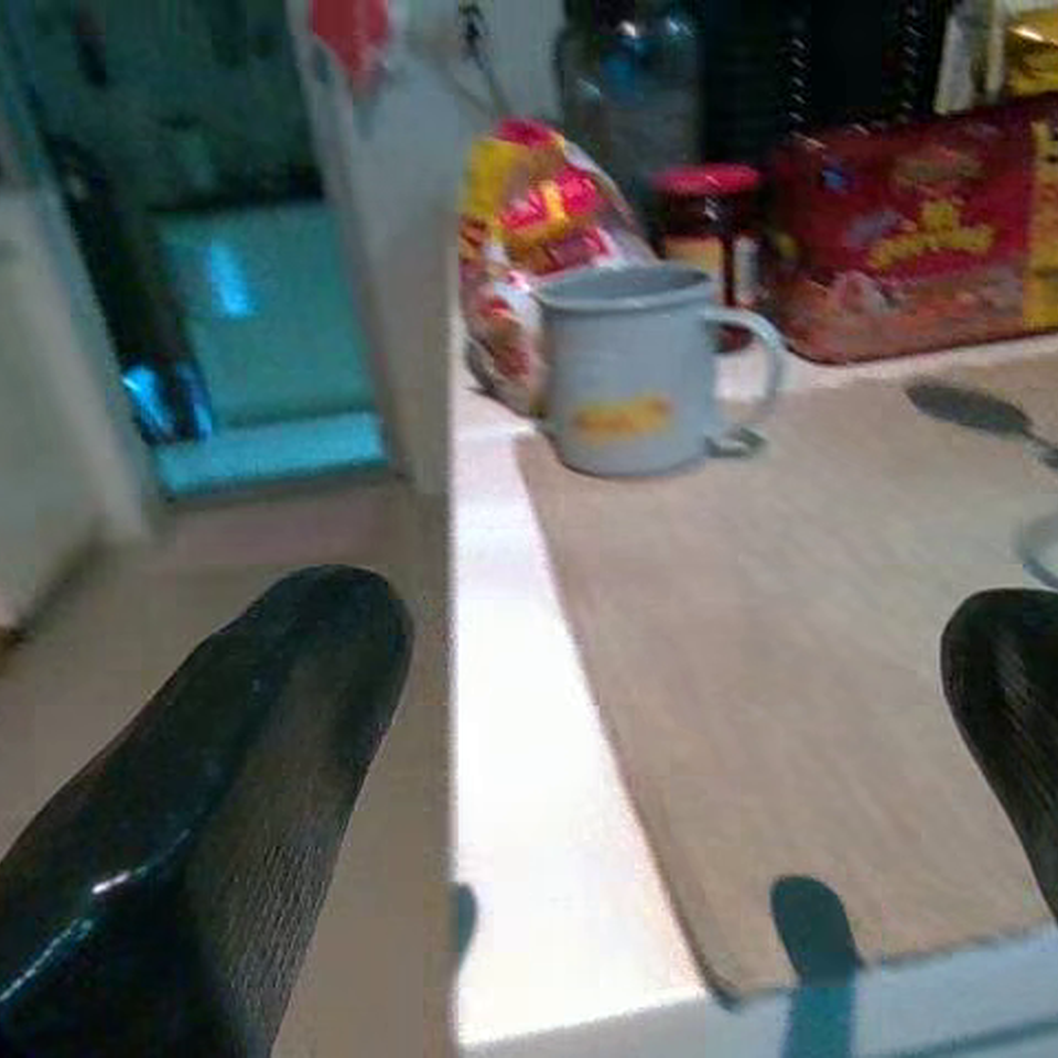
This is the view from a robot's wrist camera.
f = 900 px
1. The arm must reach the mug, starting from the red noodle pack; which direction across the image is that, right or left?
left
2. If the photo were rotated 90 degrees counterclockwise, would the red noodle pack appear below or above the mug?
above
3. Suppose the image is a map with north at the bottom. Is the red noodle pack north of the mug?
no
